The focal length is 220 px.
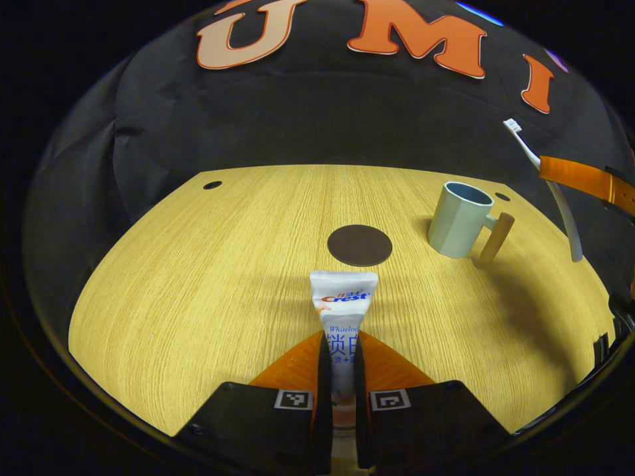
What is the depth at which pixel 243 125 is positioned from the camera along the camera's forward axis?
0.49m

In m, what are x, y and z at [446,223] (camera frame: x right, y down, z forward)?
(0.176, -0.025, 0.253)

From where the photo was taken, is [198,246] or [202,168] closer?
[198,246]

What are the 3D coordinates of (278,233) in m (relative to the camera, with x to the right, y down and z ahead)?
(-0.065, -0.009, 0.342)

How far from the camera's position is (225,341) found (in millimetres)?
188

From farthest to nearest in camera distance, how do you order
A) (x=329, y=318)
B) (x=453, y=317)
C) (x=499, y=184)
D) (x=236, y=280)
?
1. (x=499, y=184)
2. (x=236, y=280)
3. (x=453, y=317)
4. (x=329, y=318)

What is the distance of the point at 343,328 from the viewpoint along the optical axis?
0.12 meters

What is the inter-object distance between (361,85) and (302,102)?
0.509 feet

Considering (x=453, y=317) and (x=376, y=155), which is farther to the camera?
(x=376, y=155)

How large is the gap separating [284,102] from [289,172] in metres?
0.23

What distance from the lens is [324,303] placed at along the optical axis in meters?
0.13

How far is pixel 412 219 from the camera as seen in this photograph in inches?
14.28

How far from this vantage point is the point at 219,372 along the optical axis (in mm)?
156

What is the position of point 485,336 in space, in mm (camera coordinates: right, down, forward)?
(189, 129, 161)

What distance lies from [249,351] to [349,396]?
13.7 centimetres

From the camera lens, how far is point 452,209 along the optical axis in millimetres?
236

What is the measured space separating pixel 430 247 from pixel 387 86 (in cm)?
45.9

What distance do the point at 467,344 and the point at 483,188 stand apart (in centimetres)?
52.8

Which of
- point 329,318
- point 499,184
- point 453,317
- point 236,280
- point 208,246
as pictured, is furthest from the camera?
point 499,184

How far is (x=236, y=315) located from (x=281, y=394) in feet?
0.57

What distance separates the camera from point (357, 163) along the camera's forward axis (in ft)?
1.90

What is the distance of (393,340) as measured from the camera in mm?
182

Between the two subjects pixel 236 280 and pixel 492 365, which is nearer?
pixel 492 365
